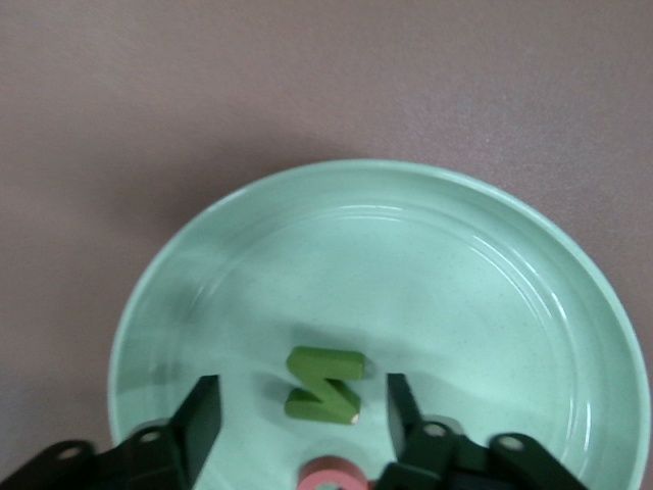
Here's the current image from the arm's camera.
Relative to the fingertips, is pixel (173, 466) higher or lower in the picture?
Lower
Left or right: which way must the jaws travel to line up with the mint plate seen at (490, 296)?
Right
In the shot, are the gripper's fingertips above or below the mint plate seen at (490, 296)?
Below
